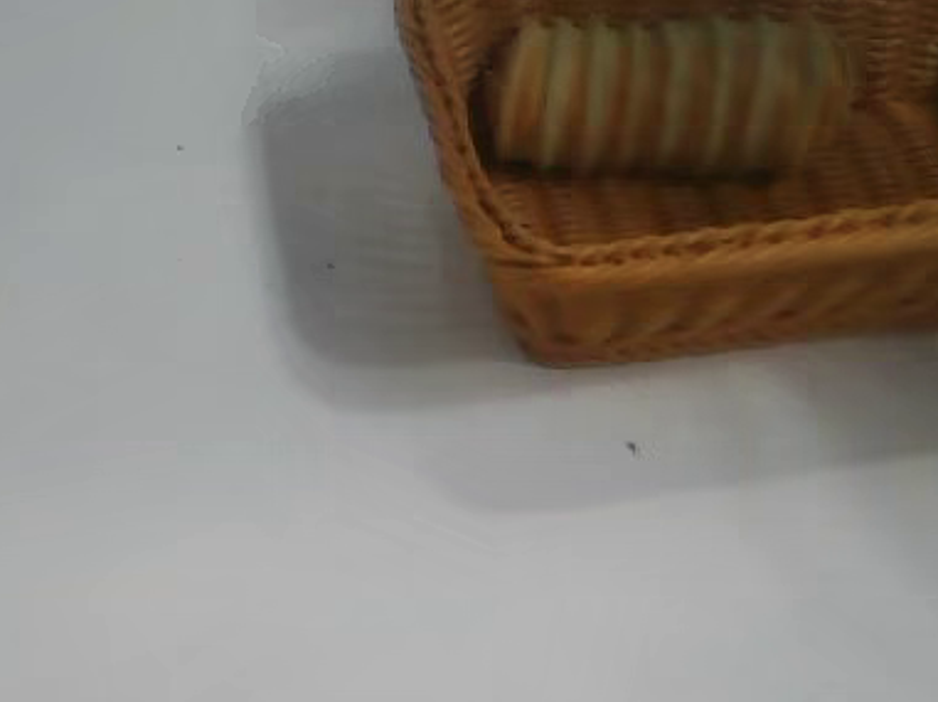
In this photo, of the bread and the basket, the more distant one is the bread.
Between the bread near (665, 89) and the basket near (732, 240), the distance is one hundred fifteen millimetres.
Tip to tip, the bread measures about one hundred thirty-seven millimetres.
